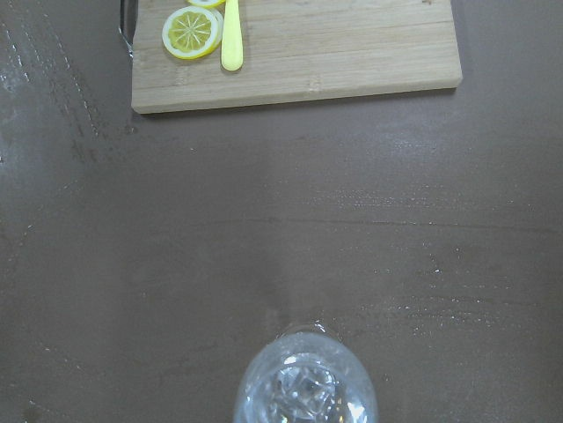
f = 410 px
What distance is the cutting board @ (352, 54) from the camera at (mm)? 407
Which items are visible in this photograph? Wooden board, lemon slices, yellow-handled utensil, clear rounded object, dark surface
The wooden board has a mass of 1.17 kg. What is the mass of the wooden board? 1.17 kg
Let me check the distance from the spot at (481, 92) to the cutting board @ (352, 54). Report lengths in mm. 134
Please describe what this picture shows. The picture shows a dark, marked surface viewed from above, with a light wooden board holding citrus slices and a yellow-handled item at the top and a clear, rounded object at the bottom.
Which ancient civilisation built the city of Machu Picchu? The Inca civilisation
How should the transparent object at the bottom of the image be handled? Grip it gently and keep it steady
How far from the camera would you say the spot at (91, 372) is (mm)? 378
